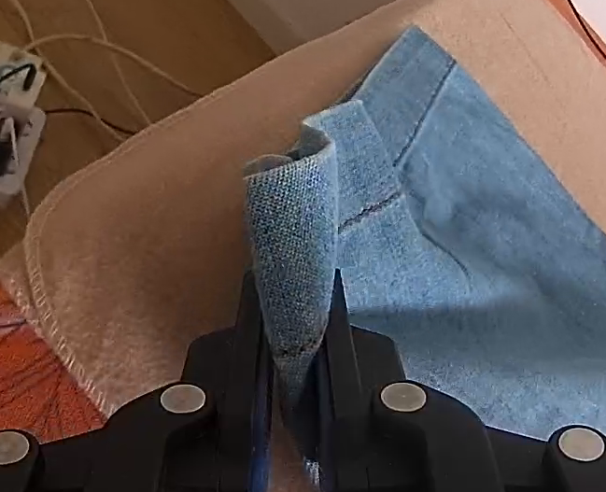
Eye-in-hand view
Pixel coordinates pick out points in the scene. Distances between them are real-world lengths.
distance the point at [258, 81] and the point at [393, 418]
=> about 0.162 m
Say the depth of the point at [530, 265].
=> about 0.236 m
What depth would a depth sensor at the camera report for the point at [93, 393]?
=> about 0.123 m
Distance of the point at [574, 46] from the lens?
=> about 0.453 m
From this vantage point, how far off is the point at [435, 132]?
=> about 0.231 m
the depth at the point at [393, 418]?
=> about 0.080 m
